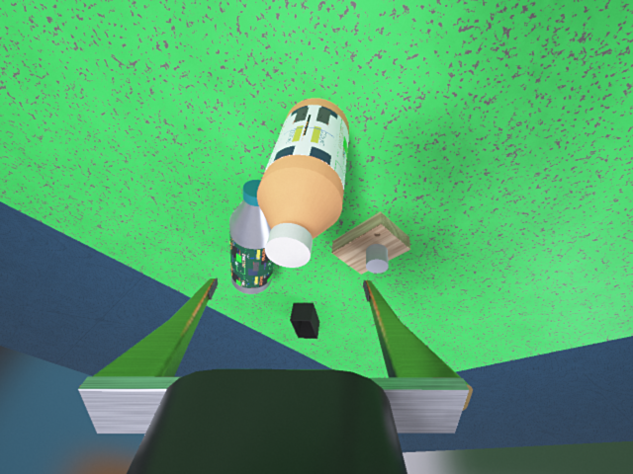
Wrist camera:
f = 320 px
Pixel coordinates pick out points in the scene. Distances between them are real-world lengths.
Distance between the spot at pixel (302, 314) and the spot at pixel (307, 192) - 36.9 centimeters
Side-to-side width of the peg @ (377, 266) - 2.7 centimeters
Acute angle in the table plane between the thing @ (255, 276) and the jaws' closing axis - 81°
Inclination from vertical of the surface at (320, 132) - 0°
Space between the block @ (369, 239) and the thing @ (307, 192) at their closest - 9.5 centimeters
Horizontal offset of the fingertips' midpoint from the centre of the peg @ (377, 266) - 16.7 centimeters
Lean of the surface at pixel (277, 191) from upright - 31°
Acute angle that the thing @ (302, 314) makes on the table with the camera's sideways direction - 80°
